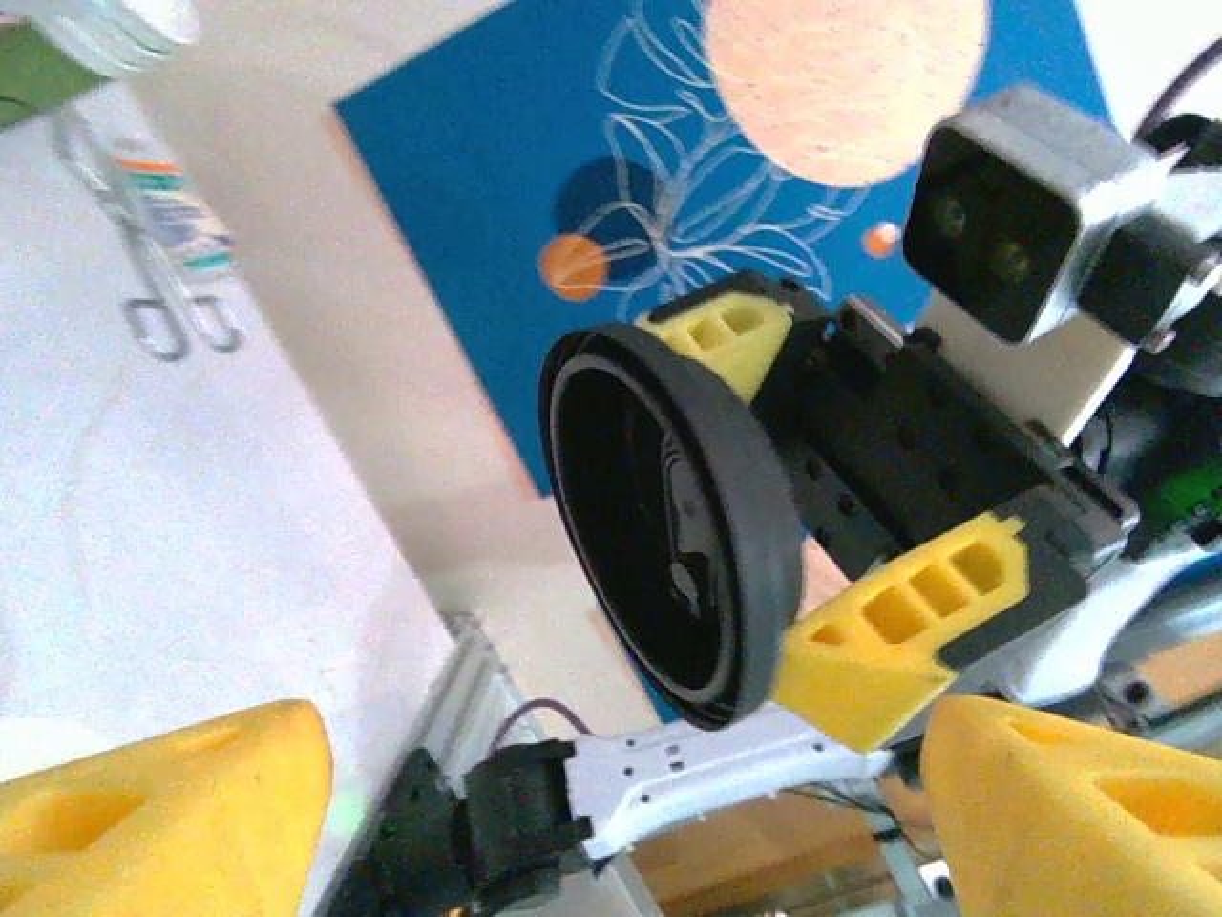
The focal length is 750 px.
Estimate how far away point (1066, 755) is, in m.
0.073
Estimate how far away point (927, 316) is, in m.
0.214
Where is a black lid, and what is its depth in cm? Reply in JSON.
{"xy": [669, 476], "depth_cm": 17.4}
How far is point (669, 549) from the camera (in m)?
0.188
